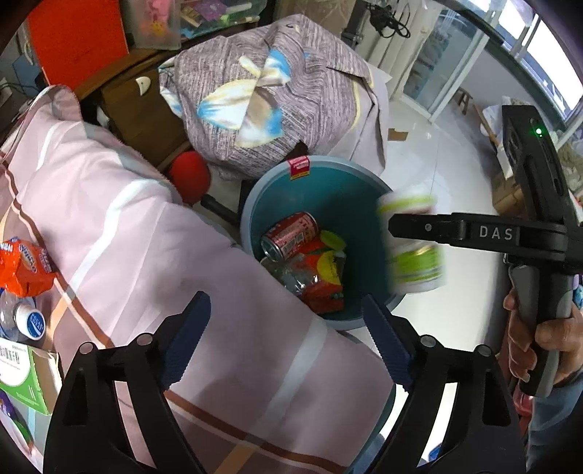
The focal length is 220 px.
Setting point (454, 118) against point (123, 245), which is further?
point (454, 118)

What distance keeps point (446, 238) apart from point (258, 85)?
27.5 centimetres

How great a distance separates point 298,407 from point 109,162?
0.908 ft

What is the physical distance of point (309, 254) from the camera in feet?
1.275

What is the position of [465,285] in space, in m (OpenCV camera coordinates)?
(0.816, 0.219, 0.752)

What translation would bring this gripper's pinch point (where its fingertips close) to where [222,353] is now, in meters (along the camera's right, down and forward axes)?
(-0.043, 0.046, 0.005)

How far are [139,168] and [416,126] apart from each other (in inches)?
59.94

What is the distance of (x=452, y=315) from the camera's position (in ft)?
2.270

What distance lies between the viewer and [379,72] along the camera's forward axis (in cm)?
43.2

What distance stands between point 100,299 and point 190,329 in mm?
125

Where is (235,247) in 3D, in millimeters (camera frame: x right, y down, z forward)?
(-43, 9, 191)

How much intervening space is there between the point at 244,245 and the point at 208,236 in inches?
2.54

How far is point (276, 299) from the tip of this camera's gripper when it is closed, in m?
0.037

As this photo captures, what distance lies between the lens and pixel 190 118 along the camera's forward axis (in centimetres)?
29.6

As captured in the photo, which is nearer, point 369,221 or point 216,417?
point 216,417

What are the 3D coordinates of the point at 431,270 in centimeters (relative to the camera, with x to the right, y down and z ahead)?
(12.1, 2.7, 15.4)

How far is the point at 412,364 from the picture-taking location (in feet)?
0.202

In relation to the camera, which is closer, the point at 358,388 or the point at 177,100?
the point at 358,388

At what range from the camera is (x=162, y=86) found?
303mm

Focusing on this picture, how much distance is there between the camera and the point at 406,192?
6.33 inches

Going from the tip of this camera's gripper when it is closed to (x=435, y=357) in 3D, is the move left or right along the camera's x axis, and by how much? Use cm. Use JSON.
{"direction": "right", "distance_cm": 5.3}

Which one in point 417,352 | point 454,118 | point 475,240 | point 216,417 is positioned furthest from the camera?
point 454,118

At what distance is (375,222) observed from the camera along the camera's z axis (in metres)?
0.341

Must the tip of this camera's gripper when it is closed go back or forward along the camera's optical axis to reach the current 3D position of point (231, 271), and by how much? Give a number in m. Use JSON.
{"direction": "forward", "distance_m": 0.034}

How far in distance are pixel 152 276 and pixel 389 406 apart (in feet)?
0.743

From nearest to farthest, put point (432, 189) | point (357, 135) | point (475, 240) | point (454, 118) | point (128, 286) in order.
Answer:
point (475, 240)
point (128, 286)
point (357, 135)
point (432, 189)
point (454, 118)

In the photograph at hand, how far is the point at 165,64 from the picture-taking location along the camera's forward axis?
26.3cm
